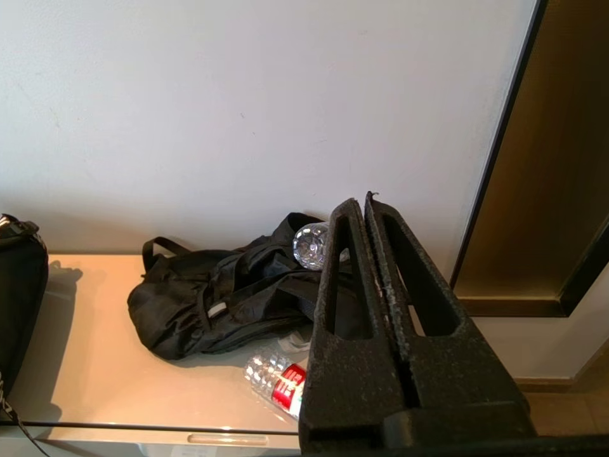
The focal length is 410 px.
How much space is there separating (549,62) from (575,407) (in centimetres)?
130.3

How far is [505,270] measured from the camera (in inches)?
33.83

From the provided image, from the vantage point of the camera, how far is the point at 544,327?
1038 millimetres

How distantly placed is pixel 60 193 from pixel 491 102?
2.359 feet

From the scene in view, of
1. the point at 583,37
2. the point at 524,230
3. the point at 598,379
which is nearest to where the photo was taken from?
the point at 583,37

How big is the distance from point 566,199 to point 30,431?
37.04 inches

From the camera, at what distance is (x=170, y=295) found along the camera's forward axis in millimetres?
649

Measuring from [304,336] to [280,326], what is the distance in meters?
0.05

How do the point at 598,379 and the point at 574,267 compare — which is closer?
the point at 574,267

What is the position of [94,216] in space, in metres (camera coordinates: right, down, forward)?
(-0.393, -0.021, 0.767)

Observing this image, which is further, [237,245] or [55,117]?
[237,245]

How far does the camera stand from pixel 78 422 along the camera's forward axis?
0.60 meters

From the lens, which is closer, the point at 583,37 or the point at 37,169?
the point at 583,37

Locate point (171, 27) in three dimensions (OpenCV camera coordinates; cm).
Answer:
(-16.6, -25.0, 51.2)

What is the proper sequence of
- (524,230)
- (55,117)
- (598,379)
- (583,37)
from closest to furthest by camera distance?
(583,37) → (55,117) → (524,230) → (598,379)

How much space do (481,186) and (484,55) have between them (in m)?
0.22

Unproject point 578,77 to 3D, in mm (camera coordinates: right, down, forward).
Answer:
(365, -201, 538)

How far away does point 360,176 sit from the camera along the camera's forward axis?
0.66 metres

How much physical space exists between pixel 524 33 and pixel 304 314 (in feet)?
1.52

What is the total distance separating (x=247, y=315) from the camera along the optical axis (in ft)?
1.95

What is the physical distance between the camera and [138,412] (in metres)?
0.61

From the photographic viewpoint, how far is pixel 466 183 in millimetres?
662

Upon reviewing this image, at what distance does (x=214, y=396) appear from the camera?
2.024 feet
